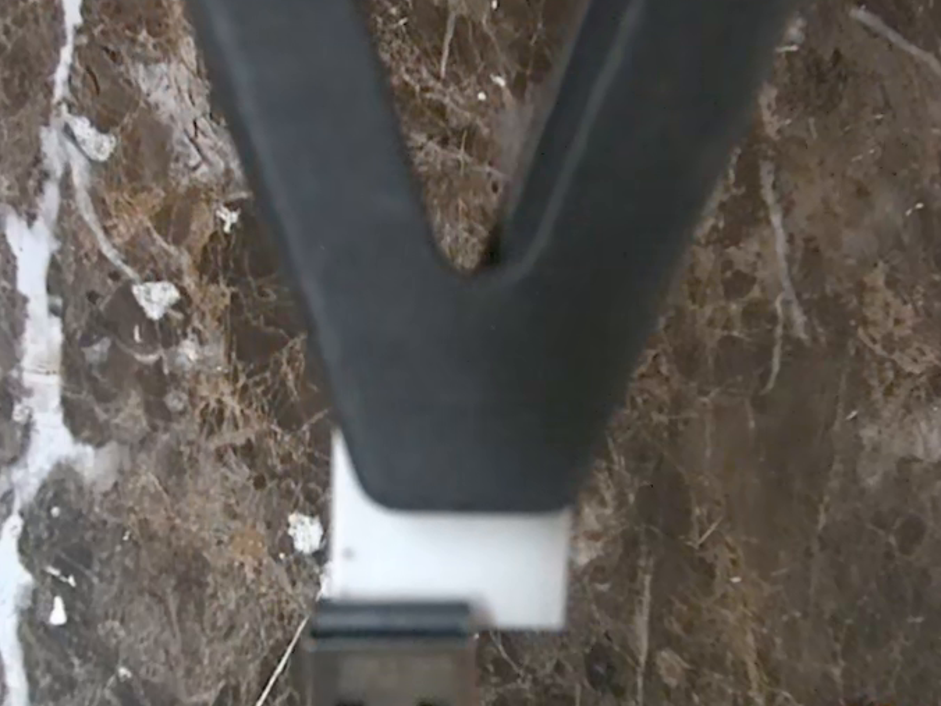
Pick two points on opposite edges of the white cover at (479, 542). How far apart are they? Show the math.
Real size: about 1.7 cm
Endpoints: (331, 518), (569, 558)
Size in the image = sqrt((569 - 331)^2 + (558 - 518)^2) = 241 px
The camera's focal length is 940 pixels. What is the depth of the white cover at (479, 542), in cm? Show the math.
Depth = focal length * real size / size in the image = 940 * 1.7 / 241 = 6.6 cm
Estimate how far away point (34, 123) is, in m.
0.223
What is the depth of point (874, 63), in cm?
27.1
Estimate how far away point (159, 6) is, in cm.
23.3
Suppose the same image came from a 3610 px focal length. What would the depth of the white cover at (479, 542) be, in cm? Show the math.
Depth = focal length * real size / size in the image = 3610 * 1.7 / 241 = 25.5 cm
